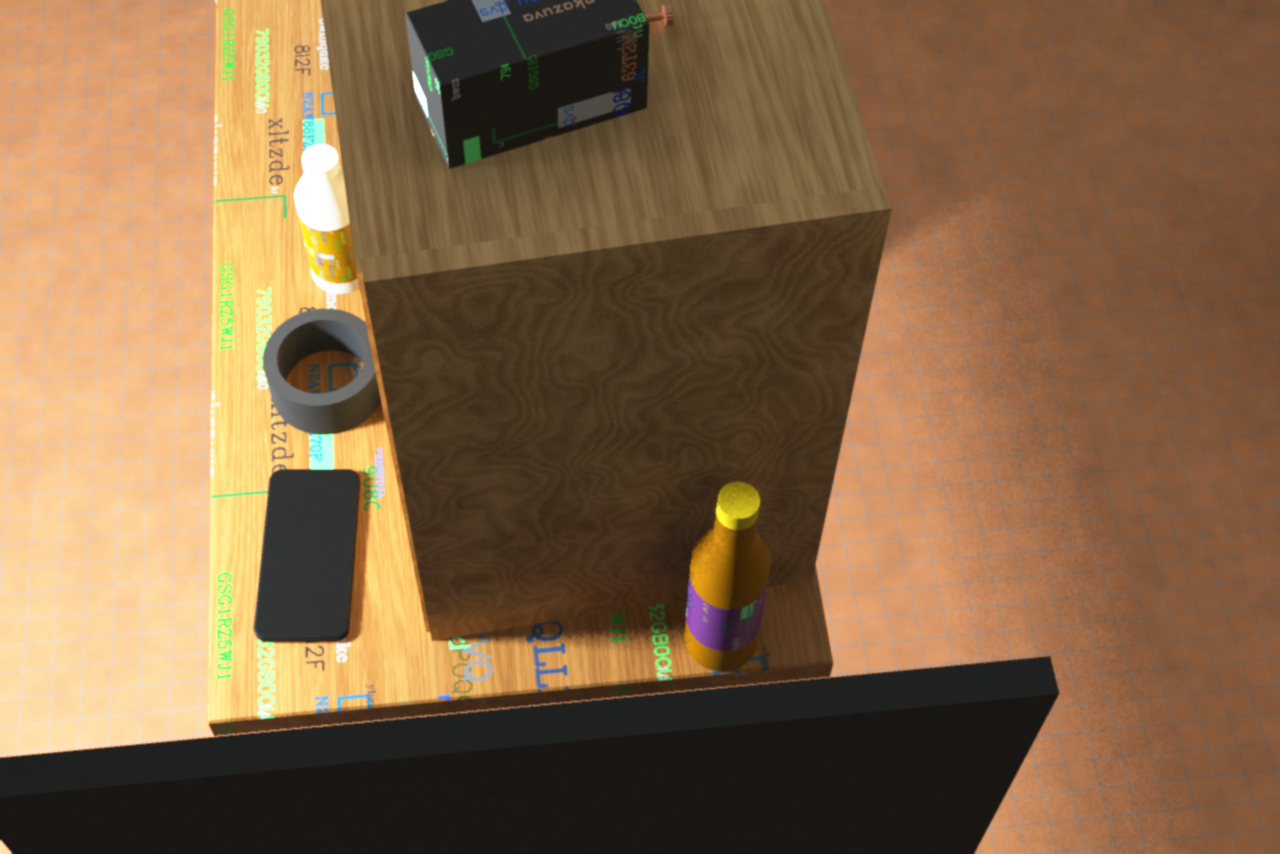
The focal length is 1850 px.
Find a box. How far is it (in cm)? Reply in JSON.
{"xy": [524, 70], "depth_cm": 107.3}
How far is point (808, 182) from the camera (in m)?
1.119
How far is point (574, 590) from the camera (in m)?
1.469
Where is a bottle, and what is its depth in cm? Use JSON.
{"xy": [326, 220], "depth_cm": 158.4}
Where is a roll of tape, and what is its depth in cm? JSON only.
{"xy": [307, 342], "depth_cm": 162.4}
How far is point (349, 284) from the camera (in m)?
1.667
